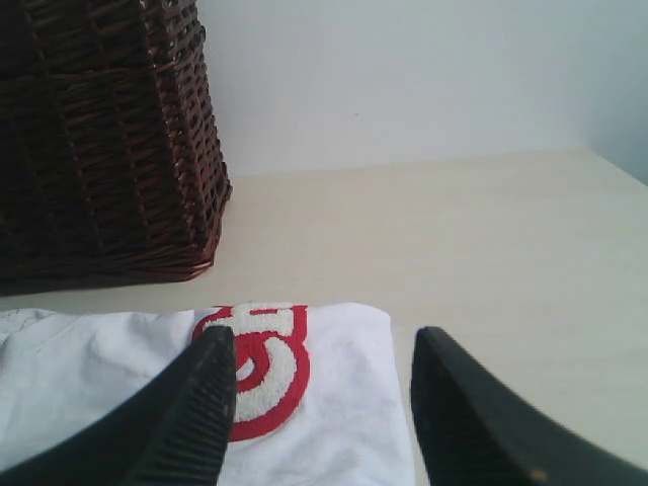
sideways alignment to the cloth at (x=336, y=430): 0.010 m to the right
distance camera to the cloth: 0.297 m
vertical error from the gripper axis to the cloth, wrist view: 0.147 m down
